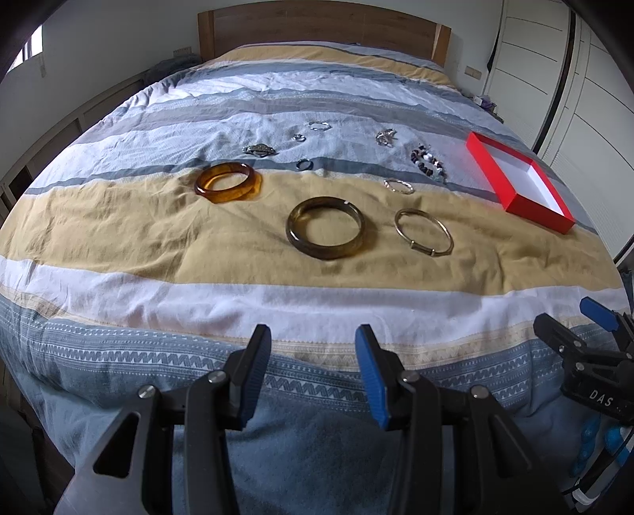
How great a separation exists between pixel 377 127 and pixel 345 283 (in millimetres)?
352

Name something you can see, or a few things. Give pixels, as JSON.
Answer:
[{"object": "silver chain", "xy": [384, 137]}, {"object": "beaded bracelet", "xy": [428, 161]}, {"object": "thin gold bangle", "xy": [423, 233]}, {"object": "red box", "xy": [519, 182]}, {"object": "dark olive bangle", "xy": [325, 228]}, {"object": "amber bangle", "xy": [228, 181]}]

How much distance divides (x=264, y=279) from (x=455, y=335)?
0.162 meters

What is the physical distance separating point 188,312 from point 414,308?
181 millimetres

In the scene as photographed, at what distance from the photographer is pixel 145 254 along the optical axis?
20.4 cm

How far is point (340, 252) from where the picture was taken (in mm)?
206

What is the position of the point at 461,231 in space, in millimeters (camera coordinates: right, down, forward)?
(172, -41, 246)

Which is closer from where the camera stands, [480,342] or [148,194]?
[480,342]

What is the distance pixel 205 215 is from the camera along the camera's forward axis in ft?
0.752

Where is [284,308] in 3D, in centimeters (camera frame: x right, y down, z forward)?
(-2.2, 3.1, 17.8)

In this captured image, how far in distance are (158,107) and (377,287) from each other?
30.76 inches

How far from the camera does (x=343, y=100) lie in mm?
491

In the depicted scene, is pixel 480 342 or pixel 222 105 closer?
pixel 480 342

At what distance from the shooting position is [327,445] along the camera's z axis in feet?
0.342

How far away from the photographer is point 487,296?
0.202 meters

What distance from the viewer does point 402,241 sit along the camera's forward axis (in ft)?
0.737

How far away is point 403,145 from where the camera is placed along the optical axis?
35.5 centimetres
